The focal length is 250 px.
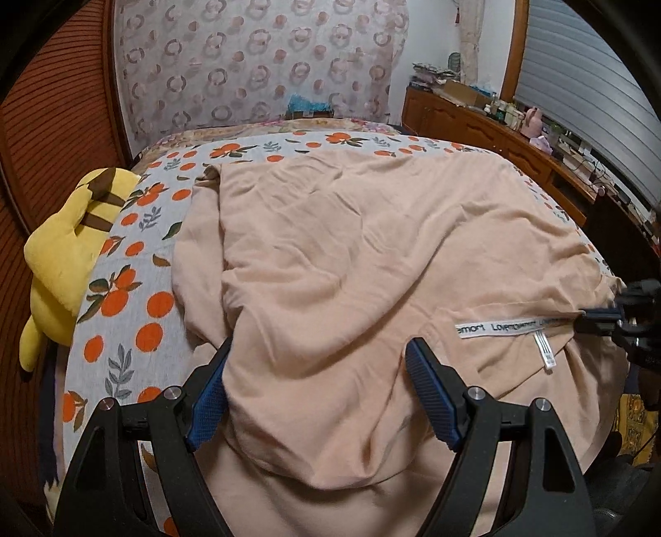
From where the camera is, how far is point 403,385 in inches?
4.18

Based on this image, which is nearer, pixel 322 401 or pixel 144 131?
pixel 322 401

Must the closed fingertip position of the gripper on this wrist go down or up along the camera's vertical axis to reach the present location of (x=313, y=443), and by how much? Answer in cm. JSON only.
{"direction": "down", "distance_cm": 2.7}

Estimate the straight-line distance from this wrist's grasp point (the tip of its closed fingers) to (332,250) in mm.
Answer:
56

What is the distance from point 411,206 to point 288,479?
0.21m

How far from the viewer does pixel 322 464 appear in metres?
0.08

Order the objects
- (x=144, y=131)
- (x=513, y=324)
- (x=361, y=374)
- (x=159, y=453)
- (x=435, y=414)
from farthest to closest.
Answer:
(x=144, y=131)
(x=513, y=324)
(x=361, y=374)
(x=435, y=414)
(x=159, y=453)

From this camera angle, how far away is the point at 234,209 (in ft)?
0.59

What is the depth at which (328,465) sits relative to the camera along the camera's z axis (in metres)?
0.08

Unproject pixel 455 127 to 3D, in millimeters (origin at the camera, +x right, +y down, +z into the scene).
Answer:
(920, -1061, 1393)

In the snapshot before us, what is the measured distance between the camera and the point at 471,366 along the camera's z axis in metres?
0.11

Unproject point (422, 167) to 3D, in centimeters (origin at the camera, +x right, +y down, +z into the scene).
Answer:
(12.0, -13.6, 27.8)

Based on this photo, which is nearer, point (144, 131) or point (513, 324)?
point (513, 324)

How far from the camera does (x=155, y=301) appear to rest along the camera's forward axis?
0.14 meters

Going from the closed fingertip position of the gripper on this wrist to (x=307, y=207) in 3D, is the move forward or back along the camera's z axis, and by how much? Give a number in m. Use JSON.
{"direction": "forward", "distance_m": 0.050}

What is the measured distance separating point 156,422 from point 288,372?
0.186ft

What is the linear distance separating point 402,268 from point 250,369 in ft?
0.34

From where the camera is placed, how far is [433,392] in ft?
0.27

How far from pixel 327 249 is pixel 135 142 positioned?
2286 millimetres

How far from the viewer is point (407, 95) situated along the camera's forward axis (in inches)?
69.60

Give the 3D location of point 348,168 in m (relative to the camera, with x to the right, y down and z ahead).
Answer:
(0.024, -0.113, 0.246)

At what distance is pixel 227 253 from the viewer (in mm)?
150

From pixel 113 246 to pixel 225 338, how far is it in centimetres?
16.2

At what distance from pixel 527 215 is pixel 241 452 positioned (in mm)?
337

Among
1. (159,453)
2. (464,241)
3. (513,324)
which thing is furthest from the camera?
(464,241)

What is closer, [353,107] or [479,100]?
[479,100]

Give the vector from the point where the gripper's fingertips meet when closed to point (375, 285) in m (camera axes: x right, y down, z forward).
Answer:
(0.028, -0.031, 0.008)
